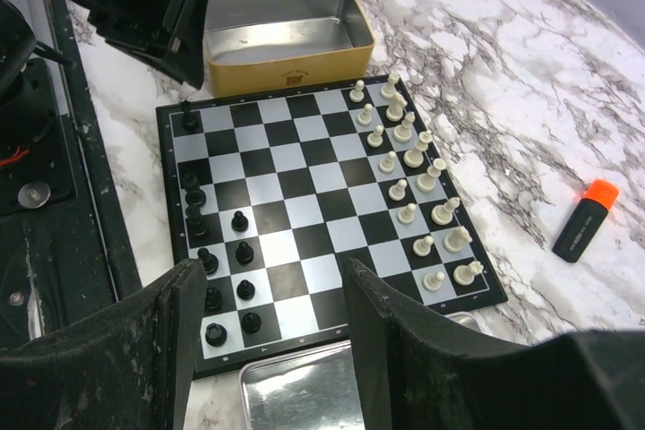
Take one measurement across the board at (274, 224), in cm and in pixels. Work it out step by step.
True size ~ 28.2 cm
Edges: (172, 243), (457, 192)
Size in pixels = sqrt((457 - 172)**2 + (243 - 192)**2) = 290 px
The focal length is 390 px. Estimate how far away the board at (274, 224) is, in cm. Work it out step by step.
Depth = focal length * true size / size in pixels = 390 * 28.2 / 290 = 37.9 cm
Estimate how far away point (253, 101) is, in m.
0.427
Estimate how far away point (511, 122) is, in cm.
45.8
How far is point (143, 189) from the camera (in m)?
0.391
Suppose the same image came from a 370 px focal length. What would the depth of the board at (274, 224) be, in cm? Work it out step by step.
Depth = focal length * true size / size in pixels = 370 * 28.2 / 290 = 36.0 cm
